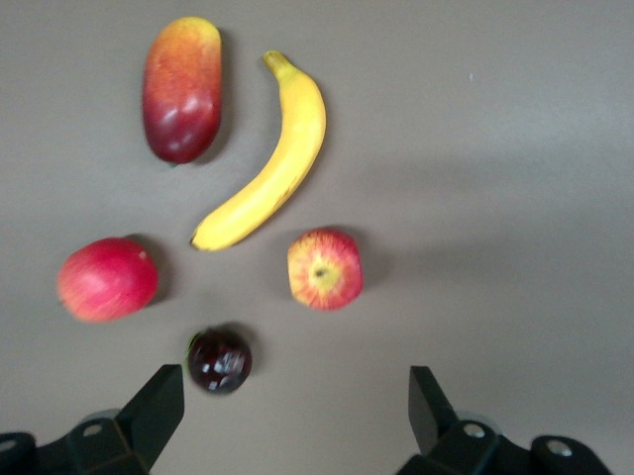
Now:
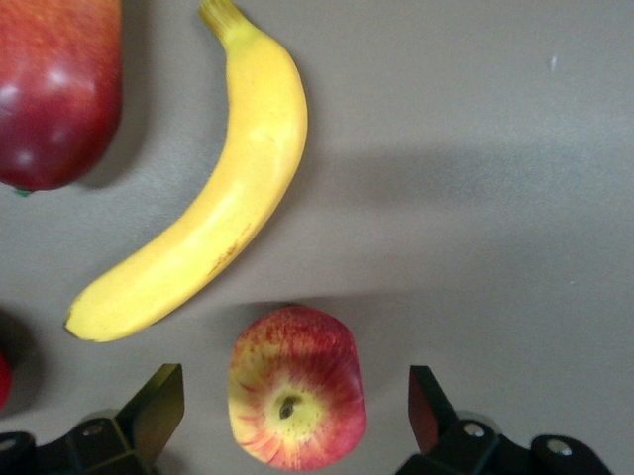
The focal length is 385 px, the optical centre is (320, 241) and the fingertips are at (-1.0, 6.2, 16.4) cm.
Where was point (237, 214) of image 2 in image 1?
[289, 171]
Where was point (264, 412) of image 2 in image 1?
[307, 273]
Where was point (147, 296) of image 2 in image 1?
[240, 220]
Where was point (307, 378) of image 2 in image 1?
[330, 255]
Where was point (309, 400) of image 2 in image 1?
[331, 268]
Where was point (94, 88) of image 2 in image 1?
[212, 107]
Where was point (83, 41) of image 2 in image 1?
[208, 83]
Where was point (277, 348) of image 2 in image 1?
[314, 240]
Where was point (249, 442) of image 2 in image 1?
[300, 291]
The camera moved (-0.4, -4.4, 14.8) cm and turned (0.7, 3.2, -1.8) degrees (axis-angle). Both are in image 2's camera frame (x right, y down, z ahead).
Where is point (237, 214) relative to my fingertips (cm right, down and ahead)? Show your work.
Same point in image 1: (289, 171)
Lens distortion: small
With the camera's turn undone = (289, 171) rotated by (-0.7, -3.2, 1.8) degrees = (269, 174)
Disparity in y = 174 − 214 = -40 px
Pixels from centre = 174 − 241 = -67 px
Depth = (focal length × move down − pixels from centre × move ahead) ÷ disparity = (385 × (-4.4) − (-67) × 14.8) ÷ (-40) = (-1694 − (-991.6)) ÷ (-40) = -702.4 ÷ (-40) = 17.6 cm
Right of the camera = (x − centre x) × depth ÷ focal length = (237 − 320) × 17.6 ÷ 385 = -3.8 cm
Down from the camera = (y − centre y) × depth ÷ focal length = (214 − 241) × 17.6 ÷ 385 = -1.2 cm
From the fingertips = (right, down, depth) − fingertips = (-3.8, -1.2, 17.6) − (-1.0, 6.2, 16.4) = (-2.8, -7.4, 1.2) cm
If I closed now, would that point be between the fingertips? no
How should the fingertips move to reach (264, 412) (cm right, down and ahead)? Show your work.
Same point in image 1: (307, 273)
Lens distortion: small
With the camera's turn undone = (307, 273) rotated by (-0.7, -3.2, 1.8) degrees = (284, 277)
Disparity in y = 277 − 412 = -135 px
Pixels from centre = 277 − 241 = 36 px
Depth = (focal length × move down − pixels from centre × move ahead) ÷ disparity = (385 × (-4.4) − 36 × 14.8) ÷ (-135) = (-1694 − 532.8) ÷ (-135) = -2226.8 ÷ (-135) = 16.5 cm
Right of the camera = (x − centre x) × depth ÷ focal length = (264 − 320) × 16.5 ÷ 385 = -2.4 cm
Down from the camera = (y − centre y) × depth ÷ focal length = (412 − 241) × 16.5 ÷ 385 = 7.3 cm
From the fingertips = (right, down, depth) − fingertips = (-2.4, 7.3, 16.5) − (-1.0, 6.2, 16.4) = (-1.4, 1.1, 0.1) cm
If I closed now, would that point be between the fingertips? maybe
